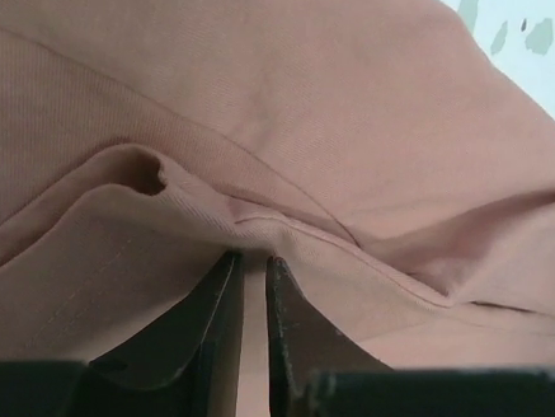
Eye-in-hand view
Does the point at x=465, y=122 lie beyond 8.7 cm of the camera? Yes
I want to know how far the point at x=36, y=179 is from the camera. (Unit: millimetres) 119 mm
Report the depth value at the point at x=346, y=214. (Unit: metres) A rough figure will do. 0.18 m
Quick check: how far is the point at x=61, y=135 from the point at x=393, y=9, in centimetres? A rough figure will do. 11 cm
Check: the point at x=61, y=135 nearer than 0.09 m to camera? No
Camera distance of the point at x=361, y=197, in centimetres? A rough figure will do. 18 cm
